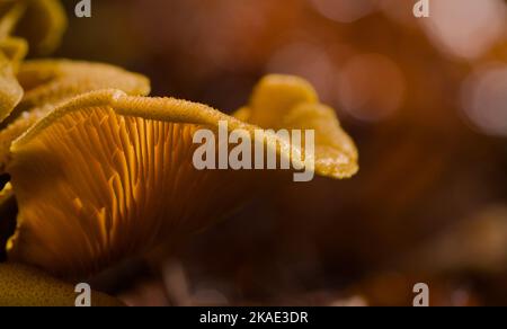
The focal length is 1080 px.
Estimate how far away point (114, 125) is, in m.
0.148
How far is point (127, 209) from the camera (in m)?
0.161
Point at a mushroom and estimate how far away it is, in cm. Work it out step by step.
Position in the image: (145, 170)
Edge pixels: (20, 207), (335, 116)
Apparent size = √((335 - 20)² + (207 - 116)²) = 328 px
True size ≈ 4.8 cm
Distance from the camera = focal length · true size / apparent size = 1080 · 4.8 / 328 = 15.8 cm
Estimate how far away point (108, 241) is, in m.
0.167
